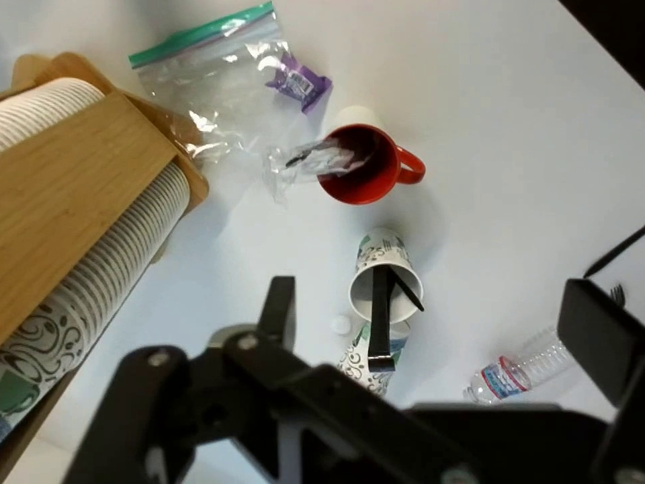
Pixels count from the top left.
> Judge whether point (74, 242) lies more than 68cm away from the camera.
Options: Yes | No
No
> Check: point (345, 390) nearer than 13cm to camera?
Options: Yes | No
Yes
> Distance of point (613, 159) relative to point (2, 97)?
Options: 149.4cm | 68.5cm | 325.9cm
68.5cm
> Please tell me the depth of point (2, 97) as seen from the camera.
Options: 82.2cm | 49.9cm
49.9cm
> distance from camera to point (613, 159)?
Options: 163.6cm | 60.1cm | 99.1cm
60.1cm
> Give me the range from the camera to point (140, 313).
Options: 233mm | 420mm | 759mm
759mm
